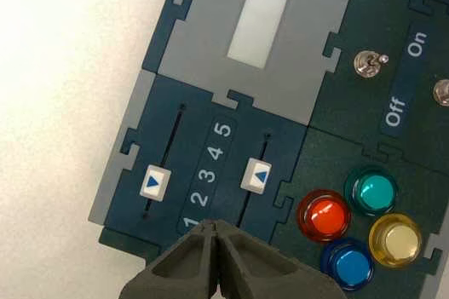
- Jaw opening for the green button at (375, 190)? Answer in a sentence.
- The span of the green button at (375, 190) from edge to edge is 0.023 metres.
